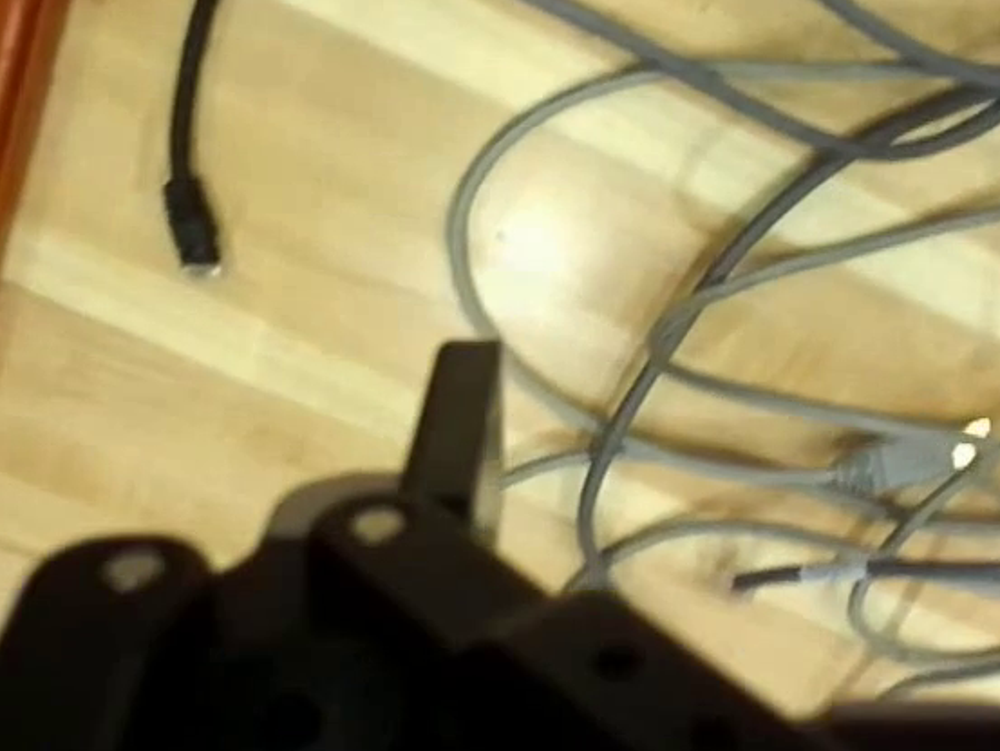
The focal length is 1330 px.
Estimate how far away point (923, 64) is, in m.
0.363
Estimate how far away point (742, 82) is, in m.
0.385
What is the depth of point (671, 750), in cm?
8.1
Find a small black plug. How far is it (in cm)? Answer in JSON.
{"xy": [188, 225], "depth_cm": 40.1}
